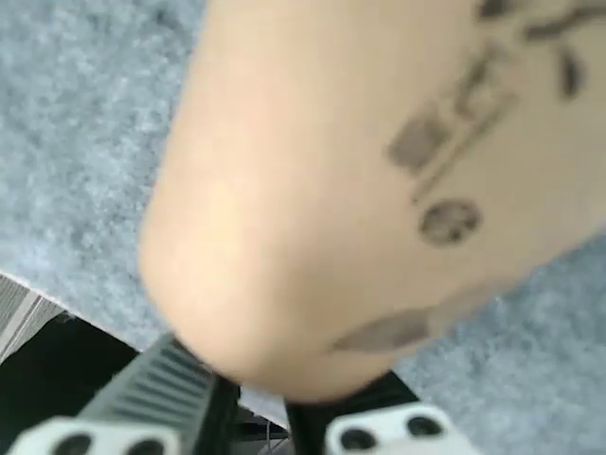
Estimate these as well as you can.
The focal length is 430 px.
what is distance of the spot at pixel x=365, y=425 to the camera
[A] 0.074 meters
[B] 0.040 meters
A

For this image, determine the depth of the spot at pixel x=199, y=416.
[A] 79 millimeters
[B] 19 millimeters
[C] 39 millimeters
A

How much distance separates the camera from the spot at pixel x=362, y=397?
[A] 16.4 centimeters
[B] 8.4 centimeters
B

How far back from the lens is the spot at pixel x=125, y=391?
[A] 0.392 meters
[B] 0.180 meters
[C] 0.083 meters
C

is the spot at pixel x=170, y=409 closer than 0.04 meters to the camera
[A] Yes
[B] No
B

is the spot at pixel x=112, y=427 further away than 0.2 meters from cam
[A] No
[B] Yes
A

